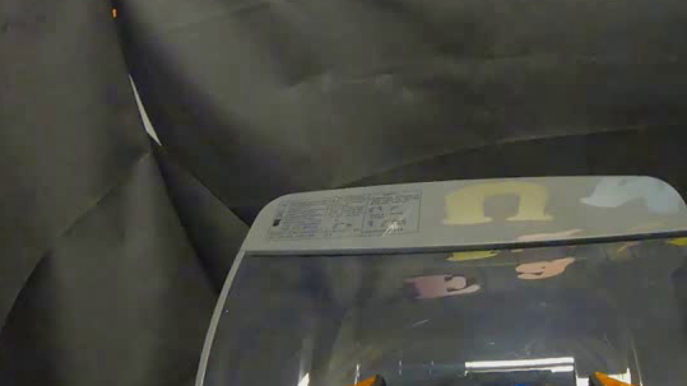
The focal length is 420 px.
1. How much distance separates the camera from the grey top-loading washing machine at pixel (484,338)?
roughly 0.241 metres
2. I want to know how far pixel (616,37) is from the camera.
roughly 0.567 metres
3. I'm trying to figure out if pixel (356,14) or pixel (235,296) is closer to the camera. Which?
pixel (235,296)
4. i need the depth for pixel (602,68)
roughly 0.604 metres
